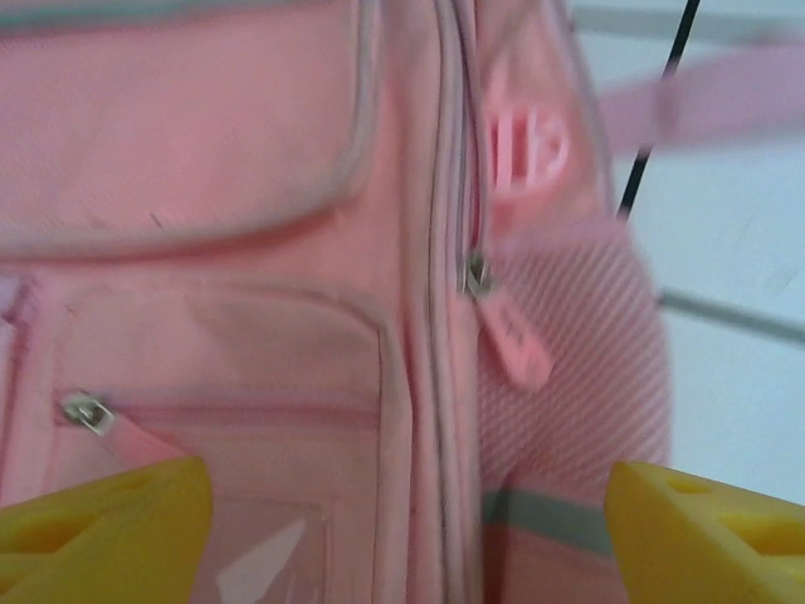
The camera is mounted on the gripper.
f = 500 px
1. Set the gripper width for the pink plastic buckle at [530, 137]: how wide is it in inches? Answer in JSON.
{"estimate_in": 1.0}
2. Estimate the real-world distance between the bag at [303, 238] and the pink plastic buckle at [530, 137]. I need it in inches. Answer in JSON.
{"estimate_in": 3.1}
3. Next: overall length of the small metal zip puller at [523, 355]. I need it in inches. Answer in JSON.
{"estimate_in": 1.6}
4. How far back from the lens is the grey strip at [677, 302] in inches? Answer in JSON.
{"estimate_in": 6.3}
5. Can you estimate how far the small metal zip puller at [523, 355] is from the grey strip at [677, 302] in inches? Answer in JSON.
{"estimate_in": 2.3}
